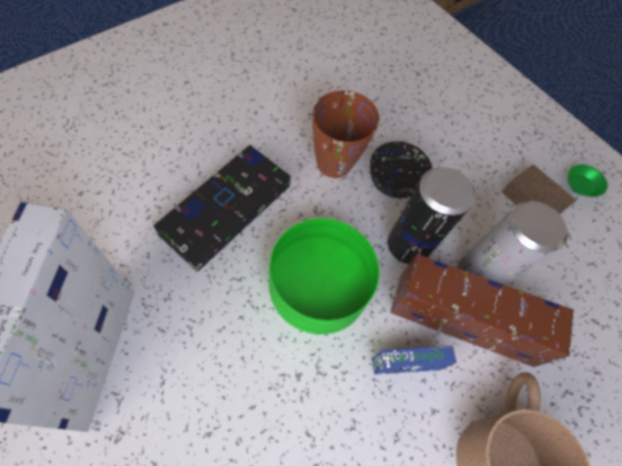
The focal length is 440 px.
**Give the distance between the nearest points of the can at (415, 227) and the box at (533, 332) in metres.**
0.014 metres

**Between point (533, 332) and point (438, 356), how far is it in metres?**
0.093 metres

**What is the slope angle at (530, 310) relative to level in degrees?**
0°

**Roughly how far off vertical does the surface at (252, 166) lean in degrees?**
90°

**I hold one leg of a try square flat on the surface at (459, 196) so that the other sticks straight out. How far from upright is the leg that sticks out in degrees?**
0°

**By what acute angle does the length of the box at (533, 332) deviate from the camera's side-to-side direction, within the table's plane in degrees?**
19°

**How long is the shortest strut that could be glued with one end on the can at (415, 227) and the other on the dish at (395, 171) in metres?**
0.035 metres

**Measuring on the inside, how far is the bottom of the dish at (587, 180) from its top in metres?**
0.011 metres

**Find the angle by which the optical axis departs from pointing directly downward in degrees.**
27°

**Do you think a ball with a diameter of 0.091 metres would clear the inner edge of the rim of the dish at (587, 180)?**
nope

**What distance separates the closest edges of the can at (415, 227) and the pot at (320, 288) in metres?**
0.038 metres

